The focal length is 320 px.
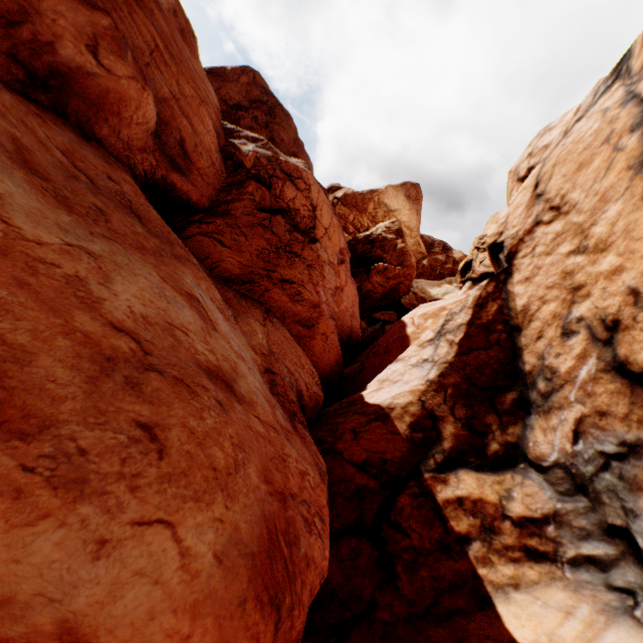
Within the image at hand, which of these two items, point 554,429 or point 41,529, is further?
point 554,429

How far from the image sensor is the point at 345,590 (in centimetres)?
799

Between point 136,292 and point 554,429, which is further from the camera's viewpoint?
point 554,429

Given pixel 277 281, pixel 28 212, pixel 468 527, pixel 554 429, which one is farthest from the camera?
pixel 277 281

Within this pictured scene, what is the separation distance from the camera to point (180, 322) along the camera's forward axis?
633cm

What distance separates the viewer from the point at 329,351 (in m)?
15.4

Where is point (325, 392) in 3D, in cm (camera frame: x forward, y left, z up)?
(1719, -19, -379)

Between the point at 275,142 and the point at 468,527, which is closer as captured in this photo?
the point at 468,527

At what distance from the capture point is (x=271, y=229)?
60.0ft

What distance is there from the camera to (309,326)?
14891 mm

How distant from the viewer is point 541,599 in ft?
23.8

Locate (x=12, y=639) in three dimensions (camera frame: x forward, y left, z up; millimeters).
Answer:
(3172, 3048, -3137)

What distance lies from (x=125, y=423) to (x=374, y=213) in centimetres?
5508

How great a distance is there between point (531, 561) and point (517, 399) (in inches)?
172

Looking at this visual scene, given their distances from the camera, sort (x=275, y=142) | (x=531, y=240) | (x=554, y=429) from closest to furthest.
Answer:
(x=554, y=429)
(x=531, y=240)
(x=275, y=142)

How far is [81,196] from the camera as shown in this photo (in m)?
7.09

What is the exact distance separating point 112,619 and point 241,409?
3.02m

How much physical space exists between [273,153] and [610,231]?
19569 millimetres

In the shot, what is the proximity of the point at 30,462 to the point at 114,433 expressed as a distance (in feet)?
2.49

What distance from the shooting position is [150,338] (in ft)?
17.6

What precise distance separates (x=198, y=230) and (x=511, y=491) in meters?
15.1

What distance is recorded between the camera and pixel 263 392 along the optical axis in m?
7.46

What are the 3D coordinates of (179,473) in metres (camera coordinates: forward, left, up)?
(4.04, 1.79, -1.91)
